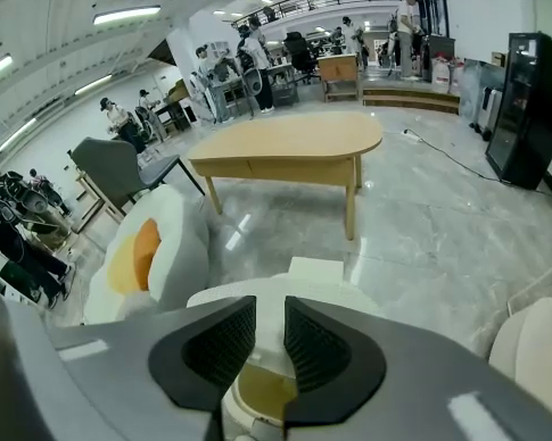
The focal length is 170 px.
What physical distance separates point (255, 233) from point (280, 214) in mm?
189

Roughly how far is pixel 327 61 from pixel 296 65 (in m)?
0.952

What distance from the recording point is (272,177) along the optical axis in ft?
2.270

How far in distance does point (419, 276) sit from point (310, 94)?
352.7 cm

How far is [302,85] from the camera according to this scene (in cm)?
286.1

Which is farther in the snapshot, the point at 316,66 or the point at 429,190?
the point at 316,66

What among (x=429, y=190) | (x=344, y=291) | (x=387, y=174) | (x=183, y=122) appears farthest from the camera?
(x=183, y=122)

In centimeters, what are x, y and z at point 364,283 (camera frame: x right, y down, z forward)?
(35.8, 25.6, 63.2)

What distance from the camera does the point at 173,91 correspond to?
142.47 inches

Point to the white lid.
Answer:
(281, 285)

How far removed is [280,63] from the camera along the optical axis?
2.599m

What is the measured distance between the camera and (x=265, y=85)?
253.0cm

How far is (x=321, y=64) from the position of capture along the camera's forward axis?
2093 millimetres

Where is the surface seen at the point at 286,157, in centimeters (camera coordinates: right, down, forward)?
(3.5, -21.1, 55.2)

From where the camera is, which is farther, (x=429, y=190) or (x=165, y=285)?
(x=429, y=190)

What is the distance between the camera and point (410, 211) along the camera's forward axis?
0.784m

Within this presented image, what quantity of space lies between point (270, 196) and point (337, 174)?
2.129 ft

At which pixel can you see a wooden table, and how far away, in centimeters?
(294, 147), 57.7 centimeters

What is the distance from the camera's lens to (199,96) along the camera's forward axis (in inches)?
132.11
